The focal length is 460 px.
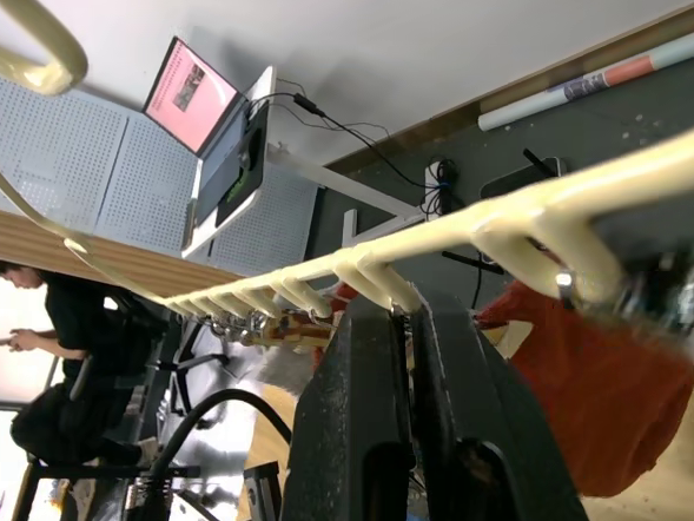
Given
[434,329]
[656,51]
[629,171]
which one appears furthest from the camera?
[656,51]

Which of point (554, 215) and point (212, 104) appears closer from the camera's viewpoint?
point (554, 215)

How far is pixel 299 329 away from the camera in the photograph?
0.126 metres

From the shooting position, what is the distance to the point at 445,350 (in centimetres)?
7.2

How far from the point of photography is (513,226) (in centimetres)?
6.4

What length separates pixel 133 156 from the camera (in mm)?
1601

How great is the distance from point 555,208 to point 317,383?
4.3cm

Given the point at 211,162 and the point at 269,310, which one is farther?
the point at 211,162

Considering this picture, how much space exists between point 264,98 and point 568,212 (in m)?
1.114

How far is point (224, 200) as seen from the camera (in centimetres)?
121.5

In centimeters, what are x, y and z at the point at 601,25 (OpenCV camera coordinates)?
(54.5, -50.3, 95.5)

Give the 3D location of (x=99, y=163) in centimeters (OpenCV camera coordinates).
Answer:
(-82.8, -32.5, 155.2)

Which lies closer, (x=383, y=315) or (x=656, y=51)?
(x=383, y=315)

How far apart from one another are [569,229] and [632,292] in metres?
0.019

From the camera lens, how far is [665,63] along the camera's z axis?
968mm

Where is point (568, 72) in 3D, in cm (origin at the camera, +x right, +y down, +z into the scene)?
(54.0, -45.7, 109.4)

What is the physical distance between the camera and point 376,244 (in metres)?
0.080

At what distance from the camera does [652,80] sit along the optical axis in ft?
3.268

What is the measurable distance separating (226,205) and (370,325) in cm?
116.5

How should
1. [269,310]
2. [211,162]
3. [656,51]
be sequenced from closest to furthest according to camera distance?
[269,310] → [656,51] → [211,162]

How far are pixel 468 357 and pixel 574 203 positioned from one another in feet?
0.089

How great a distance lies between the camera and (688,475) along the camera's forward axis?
0.258 meters

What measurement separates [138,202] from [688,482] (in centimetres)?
166.7
